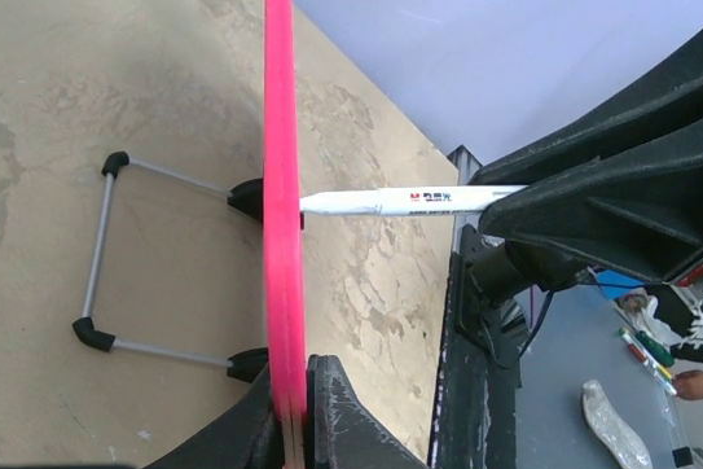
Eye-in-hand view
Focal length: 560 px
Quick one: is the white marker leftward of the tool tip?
no
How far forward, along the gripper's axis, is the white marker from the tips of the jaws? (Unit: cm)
7.0 cm
